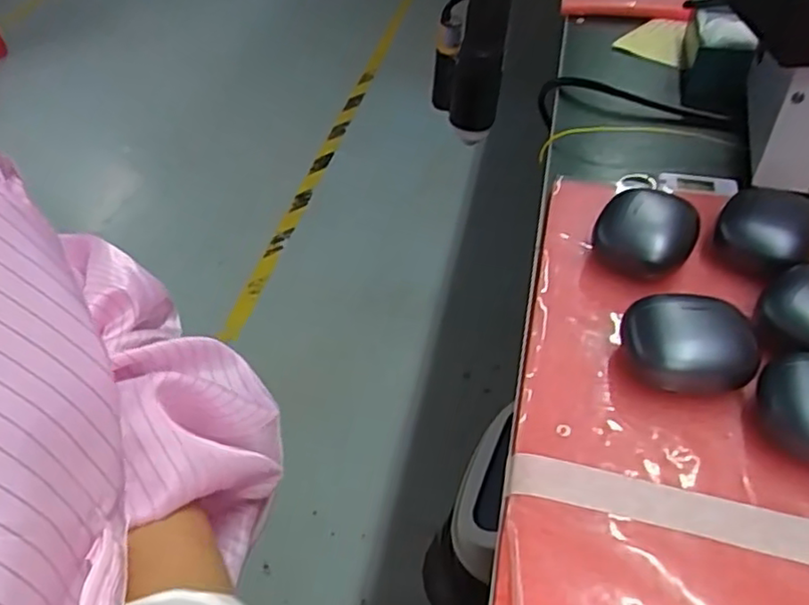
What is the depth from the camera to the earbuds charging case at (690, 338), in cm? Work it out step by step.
Edges: (620, 342), (758, 342)
Physical size parallel to the image plane ≈ 6.3 cm
Apparent size = 758 - 620 = 138 px
Focal length ≈ 660 px
Depth = focal length · physical size / apparent size = 660 · 6.3 / 138 = 30.1 cm
